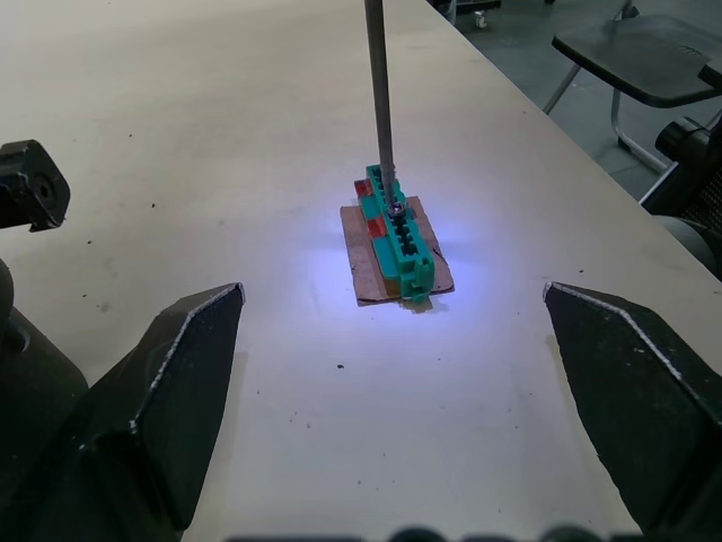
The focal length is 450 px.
**Question:** Of pixel x=191, y=255 and pixel x=368, y=368, which is a longer way from the camera?
**Answer:** Measured from the camera, the farther of pixel x=191, y=255 and pixel x=368, y=368 is pixel x=191, y=255.

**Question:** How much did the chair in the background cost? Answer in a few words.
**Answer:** Can't tell from the photo.

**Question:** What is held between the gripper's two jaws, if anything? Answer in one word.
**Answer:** Nothing

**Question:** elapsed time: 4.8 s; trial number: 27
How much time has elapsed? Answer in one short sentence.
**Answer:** The elapsed time is 4.8 s.

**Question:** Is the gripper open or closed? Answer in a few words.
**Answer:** It is open.

**Question:** Of pixel x=568, y=35 and the small green block at x=397, y=235, which is a longer way from the camera?
**Answer:** Between pixel x=568, y=35 and the small green block at x=397, y=235, the greater distance from the camera belongs to pixel x=568, y=35.

**Question:** between pixel x=120, y=237 and pixel x=313, y=348 which is further from camera
**Answer:** Comparing pixel x=120, y=237 with pixel x=313, y=348, the object at greater depth is pixel x=120, y=237.

